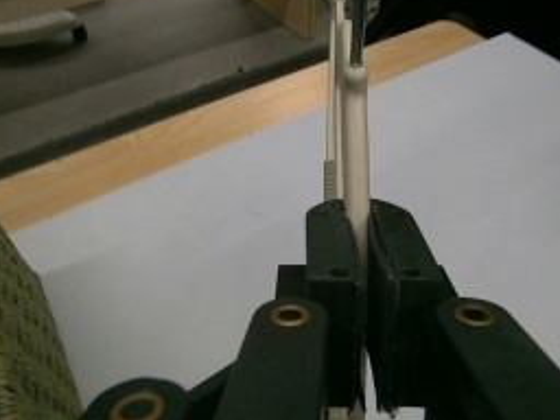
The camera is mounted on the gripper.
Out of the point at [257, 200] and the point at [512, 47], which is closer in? the point at [257, 200]
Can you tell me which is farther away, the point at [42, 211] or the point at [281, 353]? the point at [42, 211]
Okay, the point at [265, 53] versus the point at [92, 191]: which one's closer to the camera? the point at [92, 191]
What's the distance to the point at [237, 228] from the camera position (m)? approximately 0.406 m
